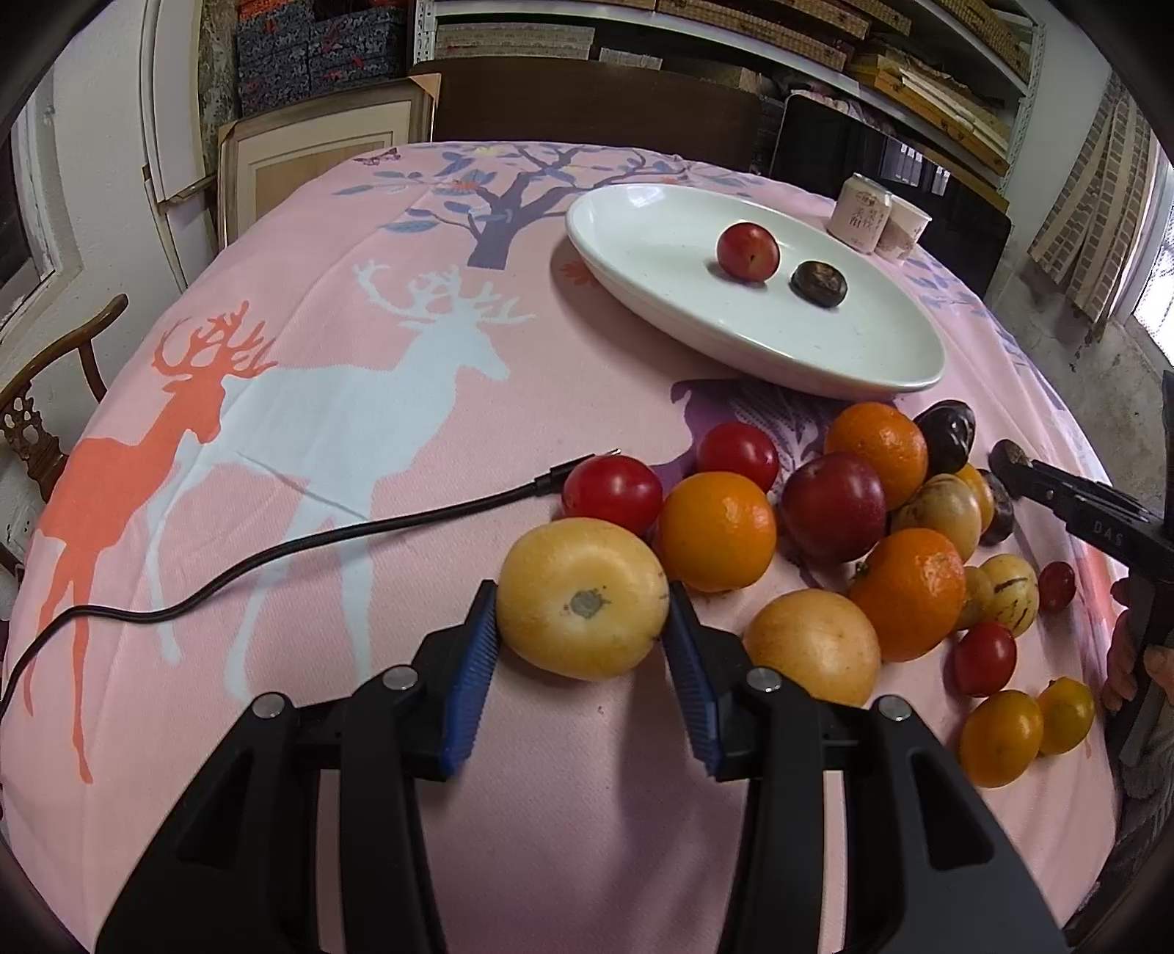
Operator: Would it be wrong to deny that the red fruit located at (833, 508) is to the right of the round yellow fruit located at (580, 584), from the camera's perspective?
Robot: Yes
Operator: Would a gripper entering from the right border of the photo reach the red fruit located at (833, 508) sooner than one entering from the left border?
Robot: Yes
